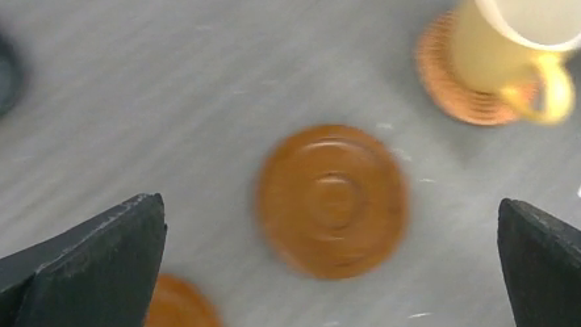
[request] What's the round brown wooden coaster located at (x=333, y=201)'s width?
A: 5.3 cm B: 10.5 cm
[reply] B
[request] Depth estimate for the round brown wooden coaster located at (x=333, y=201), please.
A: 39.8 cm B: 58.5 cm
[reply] A
